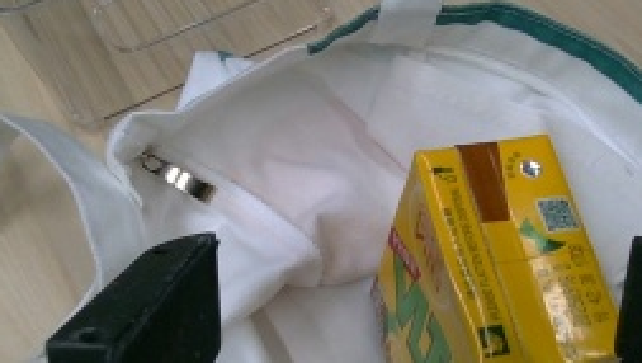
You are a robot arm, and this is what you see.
closer: the crumpled white cloth bag located at (298, 224) or the yellow drink carton located at (493, 283): The yellow drink carton.
distance camera to pixel (450, 31): 22.8 cm.
range to pixel (194, 153): 24.9 cm.
pixel (52, 156)-pixel (432, 171) closer to camera: Pixel (432, 171).
Euclidean the yellow drink carton located at (493, 283)–pixel (432, 171): 3.3 cm.
pixel (447, 298) distance from viewpoint: 13.3 cm.
